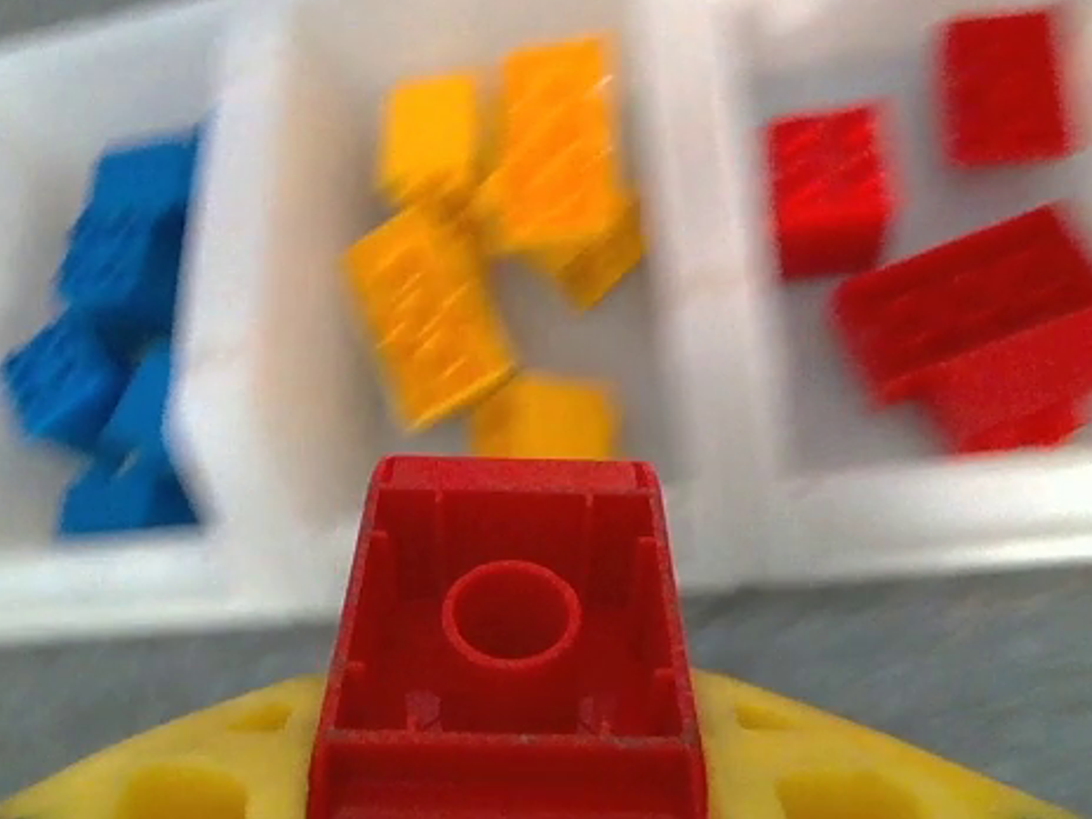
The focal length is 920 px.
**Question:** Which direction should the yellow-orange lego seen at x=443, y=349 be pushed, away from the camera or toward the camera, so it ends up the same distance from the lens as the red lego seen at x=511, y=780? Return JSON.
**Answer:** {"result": "toward the camera"}

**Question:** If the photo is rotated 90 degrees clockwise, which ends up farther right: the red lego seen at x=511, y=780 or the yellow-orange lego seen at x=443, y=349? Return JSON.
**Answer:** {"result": "the yellow-orange lego"}

